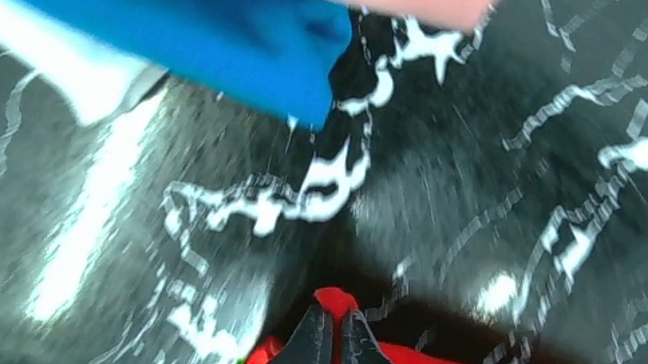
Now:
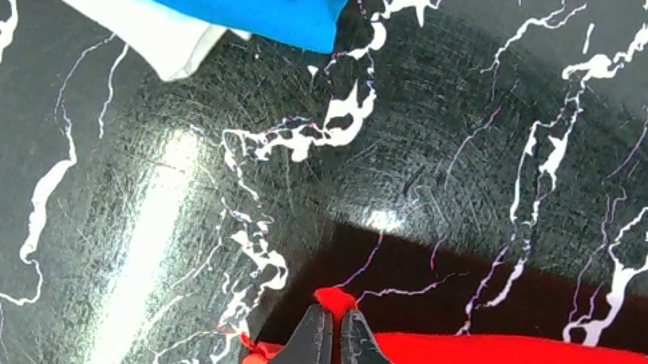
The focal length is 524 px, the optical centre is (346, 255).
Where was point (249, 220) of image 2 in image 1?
[193, 298]
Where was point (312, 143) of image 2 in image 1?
[281, 215]
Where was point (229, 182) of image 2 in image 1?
[170, 251]
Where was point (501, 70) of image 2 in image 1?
[531, 148]
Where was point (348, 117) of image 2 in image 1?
[332, 185]
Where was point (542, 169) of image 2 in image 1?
[560, 268]
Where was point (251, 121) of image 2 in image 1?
[205, 175]
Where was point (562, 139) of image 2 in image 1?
[588, 236]
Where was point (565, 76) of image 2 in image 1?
[604, 162]
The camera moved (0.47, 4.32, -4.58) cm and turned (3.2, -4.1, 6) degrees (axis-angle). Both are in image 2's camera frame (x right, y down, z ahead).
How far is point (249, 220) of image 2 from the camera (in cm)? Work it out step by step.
In image 1: (193, 298)
Lens distortion: small
Corrected for the turn = (193, 298) rotated by (-3.2, 4.1, -6) degrees = (239, 340)
Parallax in y = 340 - 220 = 120 px
Pixels from centre = 340 - 255 = 85 px
Depth = (focal length * move down - pixels from centre * move ahead) / parallax = (524 * 4.32 - 85 * (-4.58)) / 120 = (2263.68 - (-389.3)) / 120 = 2652.98 / 120 = 22.1 cm
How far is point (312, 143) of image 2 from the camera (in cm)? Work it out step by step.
In image 1: (281, 215)
Lens distortion: small
Corrected for the turn = (281, 215) rotated by (-3.2, 4.1, -6) degrees = (317, 249)
Parallax in y = 249 - 143 = 106 px
Pixels from centre = 249 - 255 = -6 px
Depth = (focal length * move down - pixels from centre * move ahead) / parallax = (524 * 4.32 - (-6) * (-4.58)) / 106 = (2263.68 - 27.48) / 106 = 2236.2 / 106 = 21.1 cm
